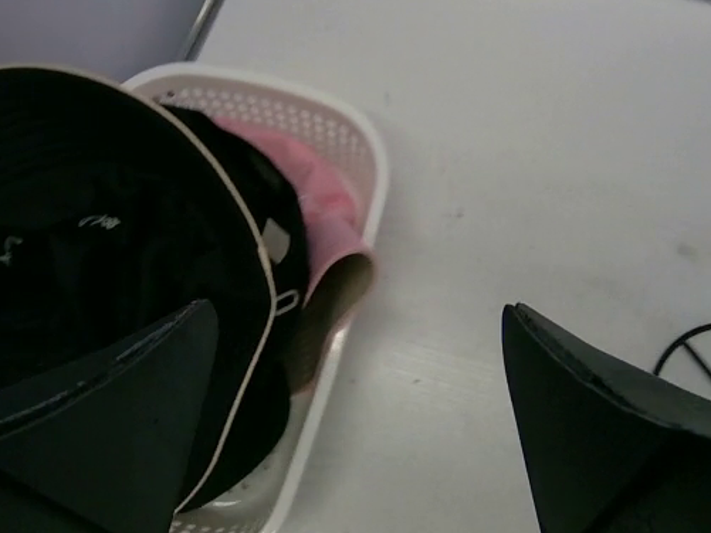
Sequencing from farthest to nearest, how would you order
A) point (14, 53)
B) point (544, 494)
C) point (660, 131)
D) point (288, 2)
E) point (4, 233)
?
point (288, 2) → point (660, 131) → point (14, 53) → point (4, 233) → point (544, 494)

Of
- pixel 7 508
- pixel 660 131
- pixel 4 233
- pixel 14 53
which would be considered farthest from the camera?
pixel 660 131

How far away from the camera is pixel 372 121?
1.681ft

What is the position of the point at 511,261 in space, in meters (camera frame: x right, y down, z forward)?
(0.132, -0.004, 0.467)

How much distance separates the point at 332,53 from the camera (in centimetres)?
53.6

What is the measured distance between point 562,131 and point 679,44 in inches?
5.86

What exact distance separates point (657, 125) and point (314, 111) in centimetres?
31.1

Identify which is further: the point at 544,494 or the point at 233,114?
the point at 233,114

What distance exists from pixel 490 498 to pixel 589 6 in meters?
0.460

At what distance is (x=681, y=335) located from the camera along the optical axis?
0.438m

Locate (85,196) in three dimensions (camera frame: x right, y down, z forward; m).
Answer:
(-0.153, -0.040, 0.320)

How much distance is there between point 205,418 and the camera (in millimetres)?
284

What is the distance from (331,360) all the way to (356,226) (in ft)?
0.316

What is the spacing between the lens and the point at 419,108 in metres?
0.512

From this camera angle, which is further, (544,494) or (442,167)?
(442,167)

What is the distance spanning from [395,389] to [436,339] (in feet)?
0.170

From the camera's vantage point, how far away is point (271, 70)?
0.536 m

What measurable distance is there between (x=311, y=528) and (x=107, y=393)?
38.0 cm

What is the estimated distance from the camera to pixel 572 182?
1.574 ft

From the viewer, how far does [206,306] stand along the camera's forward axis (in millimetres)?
143

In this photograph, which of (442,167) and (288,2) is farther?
(288,2)

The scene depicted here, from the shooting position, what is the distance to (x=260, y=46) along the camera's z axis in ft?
1.788

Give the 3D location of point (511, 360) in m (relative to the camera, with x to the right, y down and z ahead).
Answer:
(0.039, 0.023, 0.138)
